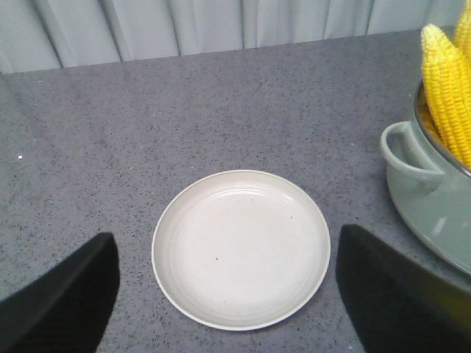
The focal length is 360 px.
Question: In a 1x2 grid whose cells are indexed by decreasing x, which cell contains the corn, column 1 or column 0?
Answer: column 0

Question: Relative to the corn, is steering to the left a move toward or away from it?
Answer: away from

